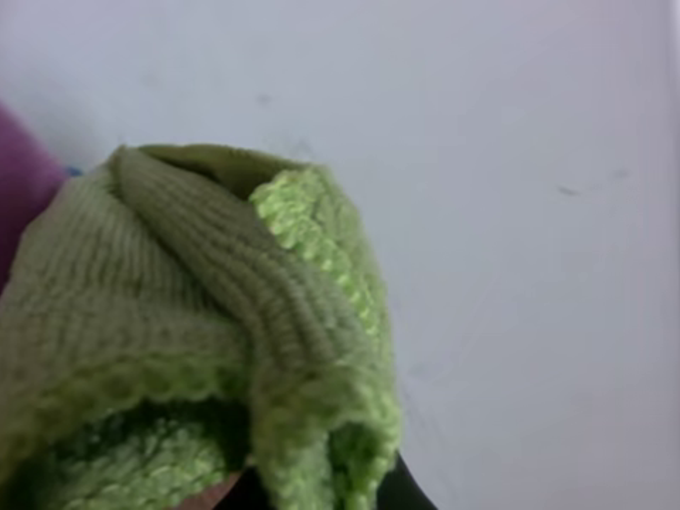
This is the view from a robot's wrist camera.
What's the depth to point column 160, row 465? approximately 3.4 inches
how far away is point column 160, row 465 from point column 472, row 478 approximately 17.0 inches
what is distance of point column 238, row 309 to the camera approximately 3.1 inches
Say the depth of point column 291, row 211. approximately 3.5 inches
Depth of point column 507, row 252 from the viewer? approximately 12.2 inches
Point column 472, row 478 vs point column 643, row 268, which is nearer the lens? point column 643, row 268
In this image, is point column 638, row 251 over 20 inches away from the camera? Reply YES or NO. NO
